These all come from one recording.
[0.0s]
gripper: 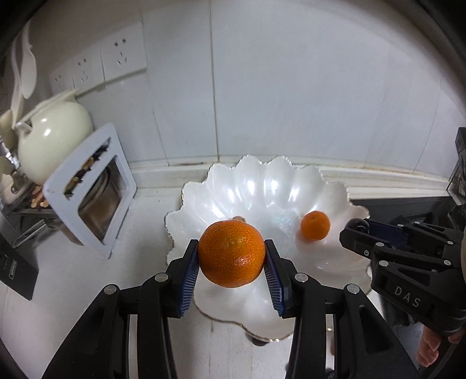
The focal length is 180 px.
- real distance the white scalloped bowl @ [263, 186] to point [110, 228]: 28 centimetres
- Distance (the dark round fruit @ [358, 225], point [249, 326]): 14 centimetres
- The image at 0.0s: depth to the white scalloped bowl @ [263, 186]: 31 centimetres
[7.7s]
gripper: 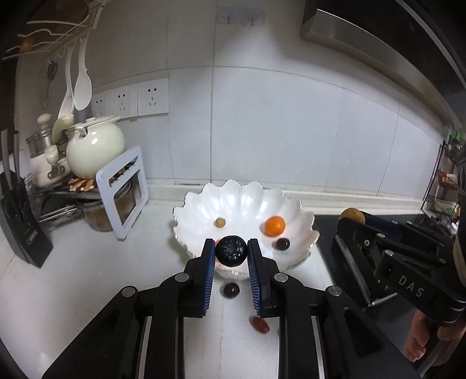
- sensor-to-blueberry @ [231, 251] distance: 12 centimetres
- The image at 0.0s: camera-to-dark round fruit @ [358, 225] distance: 14 centimetres
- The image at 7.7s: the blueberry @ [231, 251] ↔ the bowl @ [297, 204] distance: 32 centimetres
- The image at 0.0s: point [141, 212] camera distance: 32 centimetres
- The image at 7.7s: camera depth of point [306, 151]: 44 centimetres
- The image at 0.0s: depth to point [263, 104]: 26 centimetres
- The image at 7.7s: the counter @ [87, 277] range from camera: 24 centimetres
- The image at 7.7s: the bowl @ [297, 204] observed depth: 40 centimetres
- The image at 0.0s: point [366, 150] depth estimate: 31 centimetres
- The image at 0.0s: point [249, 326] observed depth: 13 centimetres
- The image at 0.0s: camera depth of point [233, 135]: 31 centimetres
